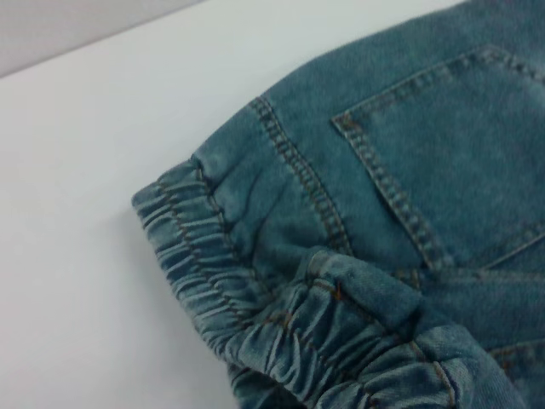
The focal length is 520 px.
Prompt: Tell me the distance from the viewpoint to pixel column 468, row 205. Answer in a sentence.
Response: That's 0.271 m.

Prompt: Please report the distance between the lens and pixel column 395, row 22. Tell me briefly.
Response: About 0.333 m.

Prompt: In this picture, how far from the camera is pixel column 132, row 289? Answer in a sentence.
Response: It's roughly 0.273 m from the lens.

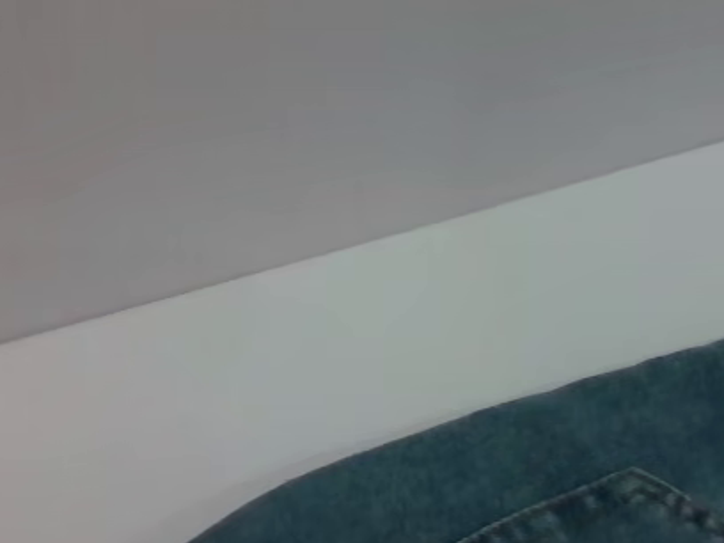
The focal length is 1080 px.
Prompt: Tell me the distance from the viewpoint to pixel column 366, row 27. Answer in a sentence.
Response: That's 0.347 m.

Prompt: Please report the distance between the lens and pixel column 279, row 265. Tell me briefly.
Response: About 0.397 m.

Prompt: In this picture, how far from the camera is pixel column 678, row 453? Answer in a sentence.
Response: It's roughly 0.322 m from the lens.

